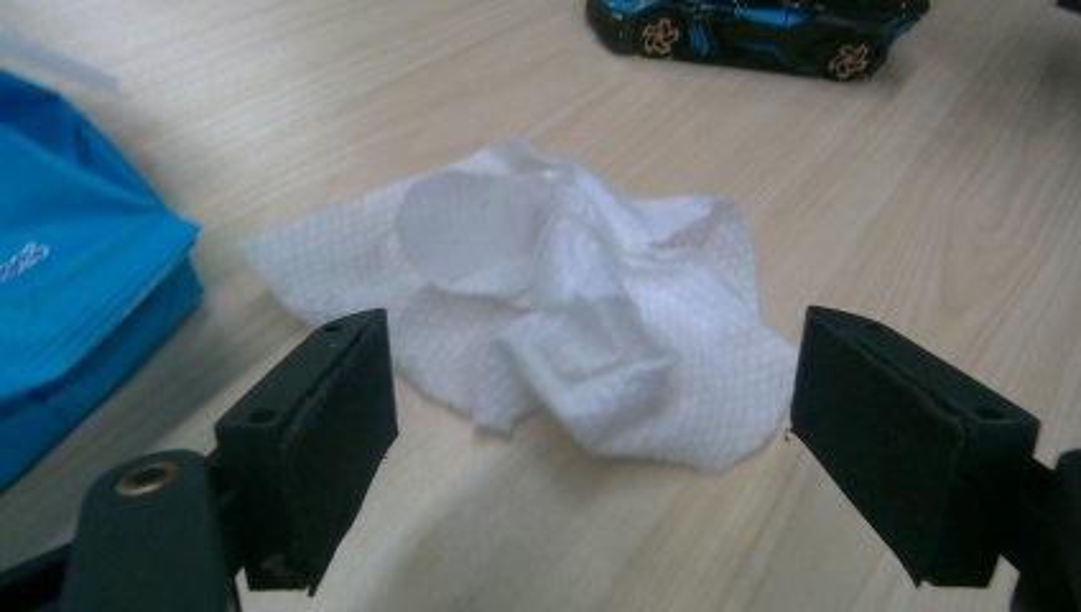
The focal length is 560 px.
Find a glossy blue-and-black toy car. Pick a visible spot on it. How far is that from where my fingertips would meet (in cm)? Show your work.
Where the fingertips would meet: pixel (588, 342), depth ≈ 11.4 cm
Glossy blue-and-black toy car: pixel (827, 39), depth ≈ 24.8 cm
Forward = object depth - fingertip depth = 24.8 - 11.4 = 13.4 cm
Right of the fingertips ≈ 12.0 cm
Down from the fingertips ≈ -12.8 cm
Straight-line distance = sqrt(forward^2 + right^2 + down^2) = sqrt(13.4^2 + 12.0^2 + (-12.8)^2) = 22.1 cm
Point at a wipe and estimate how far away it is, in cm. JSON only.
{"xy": [564, 291], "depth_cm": 13.5}
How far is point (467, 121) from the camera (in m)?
0.219
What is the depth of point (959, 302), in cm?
18.8
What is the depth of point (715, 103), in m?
0.242
